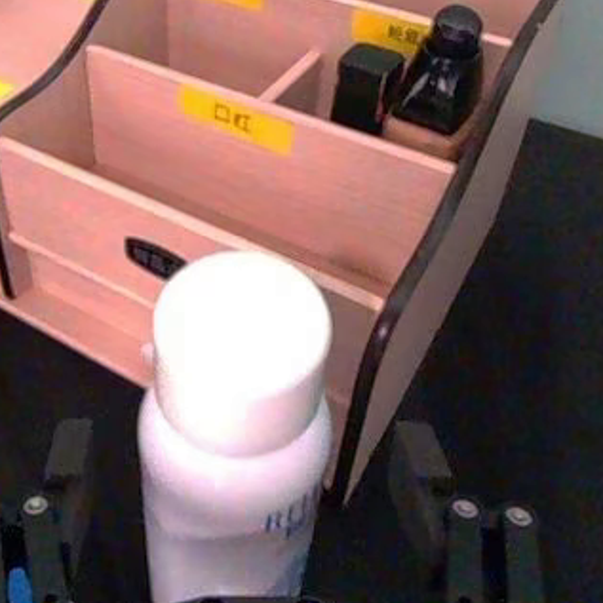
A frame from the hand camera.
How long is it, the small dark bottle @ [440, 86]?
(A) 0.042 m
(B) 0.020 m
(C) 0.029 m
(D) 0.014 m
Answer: A
